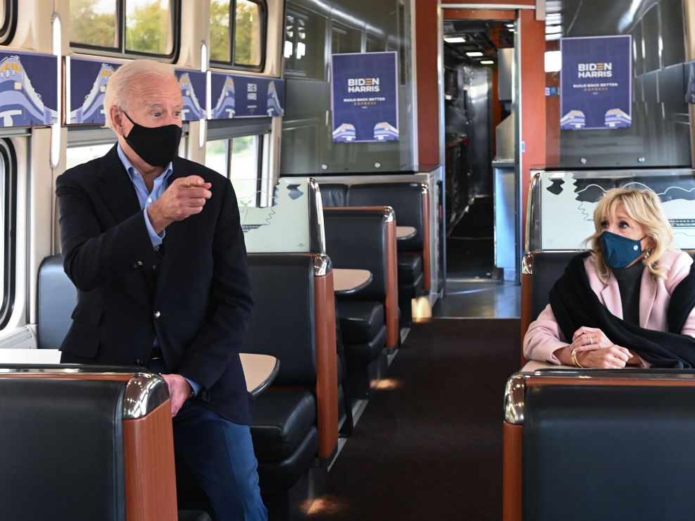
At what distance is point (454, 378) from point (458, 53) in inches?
400

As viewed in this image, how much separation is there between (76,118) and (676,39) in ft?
18.3

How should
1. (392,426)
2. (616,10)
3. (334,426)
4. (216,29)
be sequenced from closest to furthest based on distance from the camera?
1. (334,426)
2. (392,426)
3. (216,29)
4. (616,10)

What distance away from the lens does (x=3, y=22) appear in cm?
360

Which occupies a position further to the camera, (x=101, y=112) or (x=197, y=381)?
(x=101, y=112)

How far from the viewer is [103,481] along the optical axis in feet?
5.21

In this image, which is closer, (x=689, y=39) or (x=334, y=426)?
(x=334, y=426)

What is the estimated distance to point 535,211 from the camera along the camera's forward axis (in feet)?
11.3

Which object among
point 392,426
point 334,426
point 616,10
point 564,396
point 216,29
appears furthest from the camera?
point 616,10

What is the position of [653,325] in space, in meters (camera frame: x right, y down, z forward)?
(0.94, 0.20, 2.84)

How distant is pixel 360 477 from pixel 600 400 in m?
2.55

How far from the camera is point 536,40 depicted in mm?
8355

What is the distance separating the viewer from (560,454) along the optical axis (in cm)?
152

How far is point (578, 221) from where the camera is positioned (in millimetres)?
3437

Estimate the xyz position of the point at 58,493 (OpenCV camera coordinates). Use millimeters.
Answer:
(-500, 403, 1602)

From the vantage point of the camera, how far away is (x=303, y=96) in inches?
316

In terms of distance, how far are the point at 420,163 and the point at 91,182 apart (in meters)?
6.53

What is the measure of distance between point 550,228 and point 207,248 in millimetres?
1717

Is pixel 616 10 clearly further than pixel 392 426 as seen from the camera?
Yes

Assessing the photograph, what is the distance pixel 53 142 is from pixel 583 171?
4.97 m

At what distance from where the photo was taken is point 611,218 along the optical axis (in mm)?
2843

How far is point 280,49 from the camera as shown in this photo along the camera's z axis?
25.4 feet

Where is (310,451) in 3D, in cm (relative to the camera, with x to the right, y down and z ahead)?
(-14, 70, 340)
